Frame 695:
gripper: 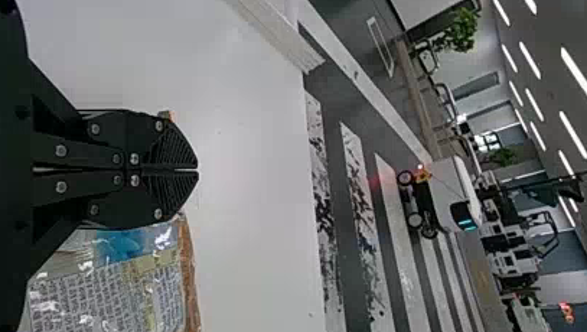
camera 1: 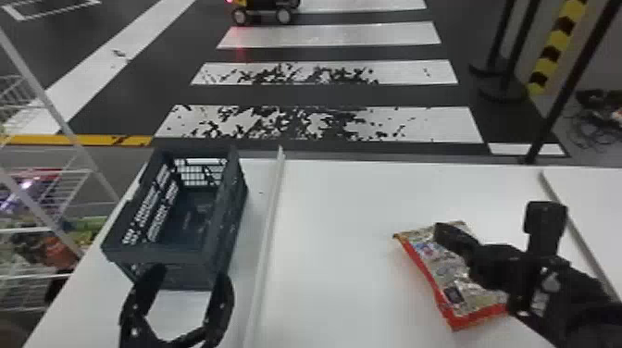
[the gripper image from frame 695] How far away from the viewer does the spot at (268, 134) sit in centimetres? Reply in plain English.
The depth is 45 centimetres.
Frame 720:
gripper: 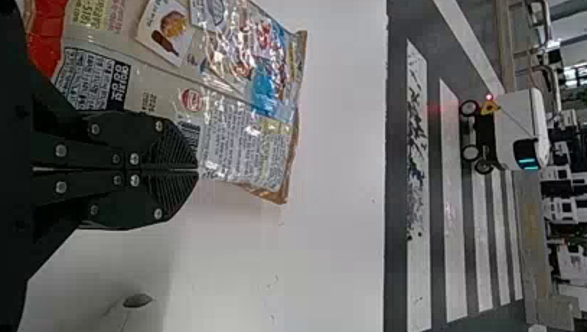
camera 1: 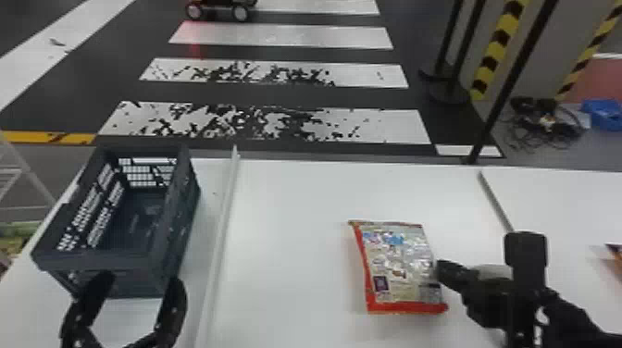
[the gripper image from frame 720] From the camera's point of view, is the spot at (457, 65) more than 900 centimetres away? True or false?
false
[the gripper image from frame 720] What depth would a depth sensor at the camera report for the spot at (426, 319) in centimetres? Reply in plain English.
Close to 226 centimetres.
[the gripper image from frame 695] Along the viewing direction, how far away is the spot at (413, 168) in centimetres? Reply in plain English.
The depth is 463 centimetres.
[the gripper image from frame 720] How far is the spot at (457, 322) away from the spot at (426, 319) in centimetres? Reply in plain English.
Around 71 centimetres.
